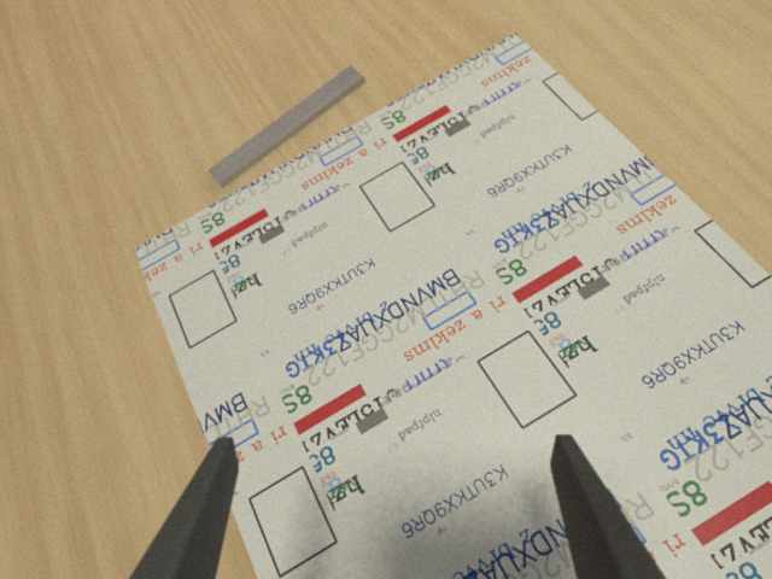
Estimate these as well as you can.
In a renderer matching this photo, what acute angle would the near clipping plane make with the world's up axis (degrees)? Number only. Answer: 62
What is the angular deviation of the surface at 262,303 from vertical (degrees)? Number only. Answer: 90
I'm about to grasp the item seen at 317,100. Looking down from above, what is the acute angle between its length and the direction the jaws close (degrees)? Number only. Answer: 38
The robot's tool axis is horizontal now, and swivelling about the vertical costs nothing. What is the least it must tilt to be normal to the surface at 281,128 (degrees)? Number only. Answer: 89
